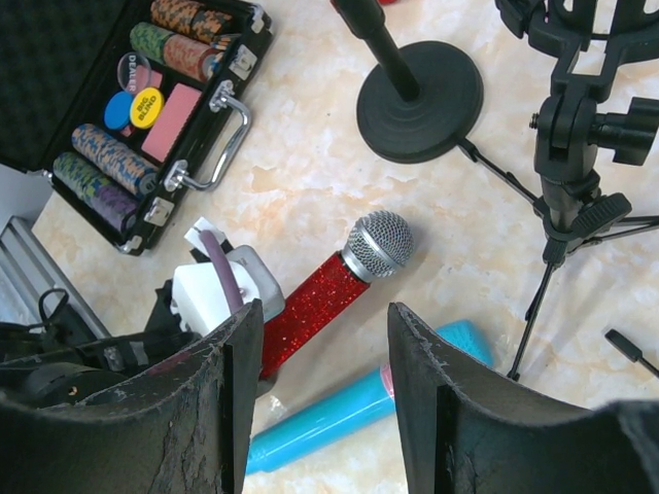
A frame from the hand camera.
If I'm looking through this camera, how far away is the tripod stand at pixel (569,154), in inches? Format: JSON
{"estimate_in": 5.8}

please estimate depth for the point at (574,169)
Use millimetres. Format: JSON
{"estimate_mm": 156}

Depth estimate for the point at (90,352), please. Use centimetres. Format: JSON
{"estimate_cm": 26.1}

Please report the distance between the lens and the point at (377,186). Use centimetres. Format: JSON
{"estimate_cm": 39.0}

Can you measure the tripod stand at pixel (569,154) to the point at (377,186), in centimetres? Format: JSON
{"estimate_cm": 24.5}

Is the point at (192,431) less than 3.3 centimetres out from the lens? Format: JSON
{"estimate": false}

